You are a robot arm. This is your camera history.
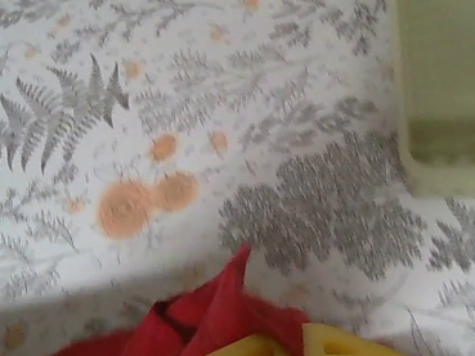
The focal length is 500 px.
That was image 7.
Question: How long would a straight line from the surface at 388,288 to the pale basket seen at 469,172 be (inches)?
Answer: 4.2

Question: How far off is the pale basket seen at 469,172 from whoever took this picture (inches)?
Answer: 9.9

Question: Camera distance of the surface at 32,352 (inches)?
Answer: 15.0

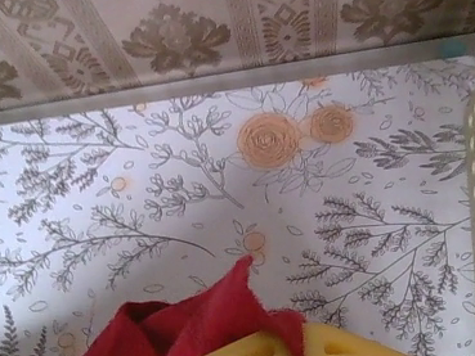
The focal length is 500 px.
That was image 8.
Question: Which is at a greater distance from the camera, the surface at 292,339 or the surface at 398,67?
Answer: surface at 398,67

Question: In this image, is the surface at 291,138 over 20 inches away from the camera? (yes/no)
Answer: No

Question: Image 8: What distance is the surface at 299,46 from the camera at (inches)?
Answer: 13.5

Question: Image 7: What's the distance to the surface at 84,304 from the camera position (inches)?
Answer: 15.0

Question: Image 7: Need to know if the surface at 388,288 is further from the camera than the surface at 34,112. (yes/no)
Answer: No

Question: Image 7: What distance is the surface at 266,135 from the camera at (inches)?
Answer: 15.0

